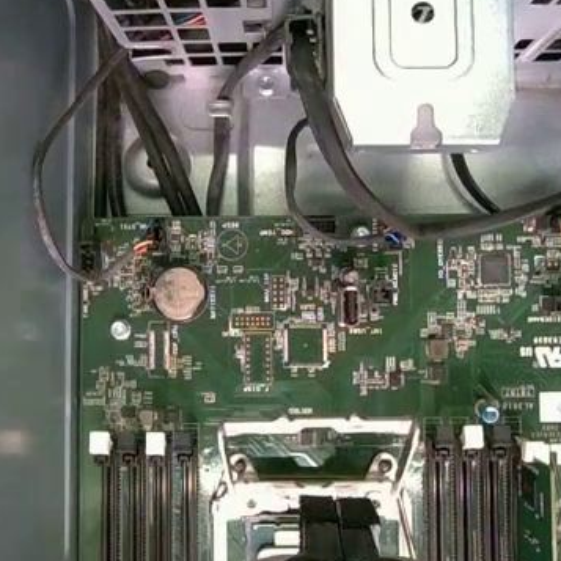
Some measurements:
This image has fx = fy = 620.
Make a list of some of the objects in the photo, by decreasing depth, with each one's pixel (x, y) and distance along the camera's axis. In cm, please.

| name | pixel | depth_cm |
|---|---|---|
| black cable | [164, 156] | 25.8 |
| black cable | [459, 164] | 24.8 |
| black cable | [308, 227] | 23.5 |
| black cable | [107, 66] | 23.5 |
| black cable | [260, 54] | 23.1 |

